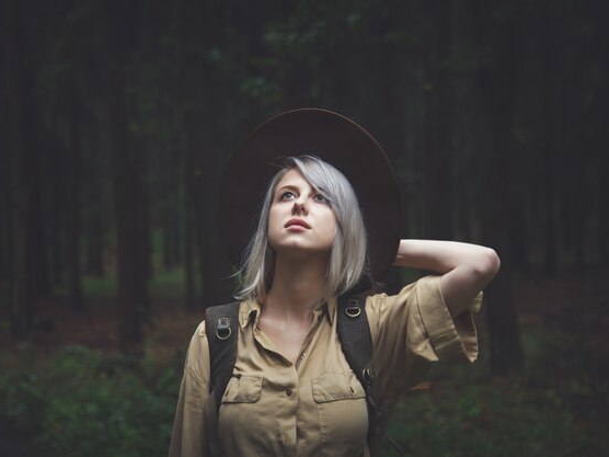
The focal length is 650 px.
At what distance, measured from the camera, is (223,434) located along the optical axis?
2.54m

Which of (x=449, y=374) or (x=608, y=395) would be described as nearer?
(x=608, y=395)

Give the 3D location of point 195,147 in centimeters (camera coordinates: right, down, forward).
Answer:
(-234, -174, 1405)

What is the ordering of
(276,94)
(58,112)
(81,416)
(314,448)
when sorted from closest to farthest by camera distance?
(314,448) < (81,416) < (276,94) < (58,112)

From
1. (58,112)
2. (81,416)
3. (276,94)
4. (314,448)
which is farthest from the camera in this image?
(58,112)

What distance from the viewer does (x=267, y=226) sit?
288cm

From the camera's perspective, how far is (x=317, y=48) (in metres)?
8.12

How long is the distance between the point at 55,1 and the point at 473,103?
10891mm

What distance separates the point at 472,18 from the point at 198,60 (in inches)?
218

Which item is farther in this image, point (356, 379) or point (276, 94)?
point (276, 94)

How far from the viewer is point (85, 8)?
13.6 m

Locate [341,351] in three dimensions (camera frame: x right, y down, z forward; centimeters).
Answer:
(15, 50, 267)

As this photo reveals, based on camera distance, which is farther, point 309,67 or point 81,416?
point 309,67

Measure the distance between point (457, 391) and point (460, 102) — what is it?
33.7 ft

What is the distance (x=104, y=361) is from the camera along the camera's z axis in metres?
10.5

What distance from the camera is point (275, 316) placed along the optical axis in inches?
112

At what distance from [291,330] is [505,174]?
7812 millimetres

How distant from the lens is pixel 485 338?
11.9 m

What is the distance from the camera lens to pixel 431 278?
263 centimetres

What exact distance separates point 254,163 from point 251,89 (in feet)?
20.3

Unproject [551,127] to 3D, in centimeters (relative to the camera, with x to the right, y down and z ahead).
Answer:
(751, -307, 1981)

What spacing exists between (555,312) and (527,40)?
7.11 m

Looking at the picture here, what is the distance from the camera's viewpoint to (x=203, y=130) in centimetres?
1360
